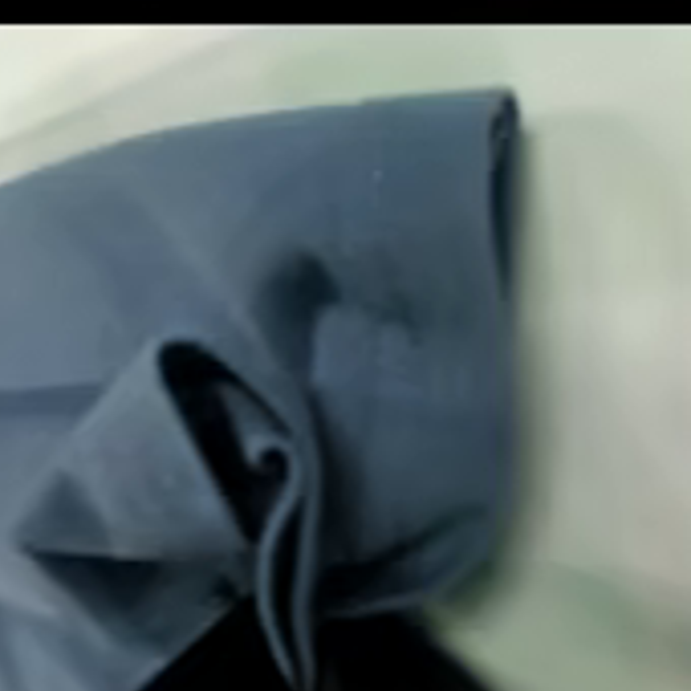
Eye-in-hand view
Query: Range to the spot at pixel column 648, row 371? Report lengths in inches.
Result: About 5.0 inches.
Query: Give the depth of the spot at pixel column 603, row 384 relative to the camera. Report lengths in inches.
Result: About 5.2 inches.
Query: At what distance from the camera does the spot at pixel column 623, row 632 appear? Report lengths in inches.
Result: About 5.5 inches.
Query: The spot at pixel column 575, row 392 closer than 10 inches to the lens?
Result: Yes.
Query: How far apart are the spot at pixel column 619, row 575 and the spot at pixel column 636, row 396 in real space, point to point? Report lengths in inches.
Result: About 1.1 inches.
